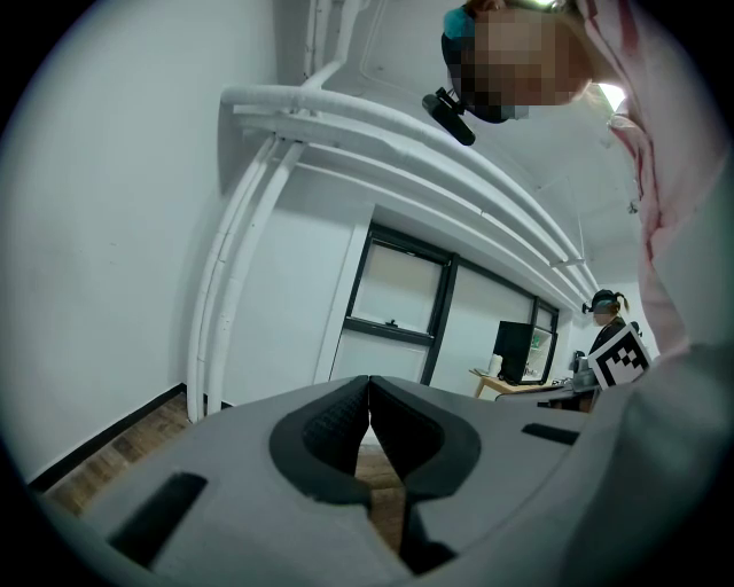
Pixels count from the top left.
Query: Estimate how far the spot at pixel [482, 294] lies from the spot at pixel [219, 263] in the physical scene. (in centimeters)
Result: Around 231.8 cm.
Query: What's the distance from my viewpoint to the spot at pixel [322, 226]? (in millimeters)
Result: Around 1113 mm.
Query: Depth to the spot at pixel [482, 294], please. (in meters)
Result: About 1.742 m.
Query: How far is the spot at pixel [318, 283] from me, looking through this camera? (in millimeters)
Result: Maybe 1100 mm.
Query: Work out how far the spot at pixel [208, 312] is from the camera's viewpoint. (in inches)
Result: Roughly 30.0 in.
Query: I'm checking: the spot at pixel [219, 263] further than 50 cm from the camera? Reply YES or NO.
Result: YES
